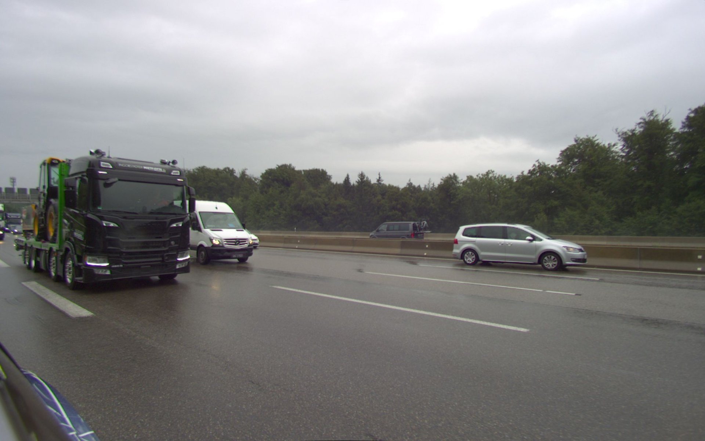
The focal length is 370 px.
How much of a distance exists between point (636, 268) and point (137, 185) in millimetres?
17243

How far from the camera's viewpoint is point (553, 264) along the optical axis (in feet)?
43.0

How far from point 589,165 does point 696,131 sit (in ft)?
52.9

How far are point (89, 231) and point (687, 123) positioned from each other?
256 feet

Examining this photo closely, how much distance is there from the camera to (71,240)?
8.44m

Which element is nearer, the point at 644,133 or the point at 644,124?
the point at 644,133

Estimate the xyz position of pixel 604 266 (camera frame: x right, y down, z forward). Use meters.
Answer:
(9.89, 1.75, 14.10)

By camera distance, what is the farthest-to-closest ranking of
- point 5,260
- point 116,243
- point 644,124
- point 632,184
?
point 644,124 → point 632,184 → point 5,260 → point 116,243

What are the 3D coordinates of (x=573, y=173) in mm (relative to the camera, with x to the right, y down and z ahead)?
(44444, -8690, 71854)

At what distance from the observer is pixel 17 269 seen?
13493 mm

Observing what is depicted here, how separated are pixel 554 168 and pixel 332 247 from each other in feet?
191

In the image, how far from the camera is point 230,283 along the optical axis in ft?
47.5

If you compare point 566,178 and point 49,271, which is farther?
point 566,178

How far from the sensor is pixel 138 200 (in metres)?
11.0

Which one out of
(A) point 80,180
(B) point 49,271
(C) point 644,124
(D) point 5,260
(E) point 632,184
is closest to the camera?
(A) point 80,180

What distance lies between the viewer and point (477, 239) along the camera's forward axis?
14599 millimetres

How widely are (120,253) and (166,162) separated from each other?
2.60 m

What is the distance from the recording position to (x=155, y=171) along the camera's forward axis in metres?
9.45

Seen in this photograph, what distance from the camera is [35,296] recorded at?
7991mm

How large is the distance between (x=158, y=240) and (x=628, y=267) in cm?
1591

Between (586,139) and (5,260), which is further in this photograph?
(586,139)

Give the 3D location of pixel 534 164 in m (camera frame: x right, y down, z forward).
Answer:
(36.19, -10.32, 70.79)

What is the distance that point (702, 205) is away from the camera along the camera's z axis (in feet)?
157
